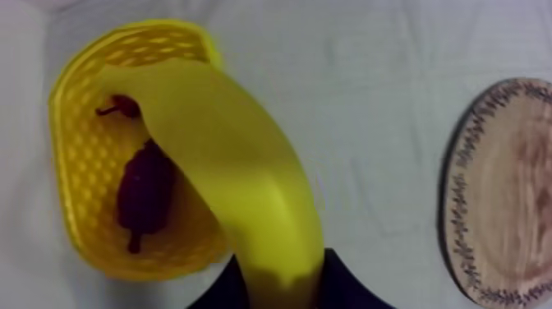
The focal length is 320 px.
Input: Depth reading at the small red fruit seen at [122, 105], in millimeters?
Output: That's 315 millimetres.
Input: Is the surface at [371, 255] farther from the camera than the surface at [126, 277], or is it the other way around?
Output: The surface at [371, 255] is further away.
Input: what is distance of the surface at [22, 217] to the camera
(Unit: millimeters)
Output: That's 316 millimetres.
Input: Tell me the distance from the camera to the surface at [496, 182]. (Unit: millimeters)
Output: I'd say 327 millimetres.
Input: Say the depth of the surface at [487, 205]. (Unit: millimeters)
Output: Estimated at 328 millimetres.
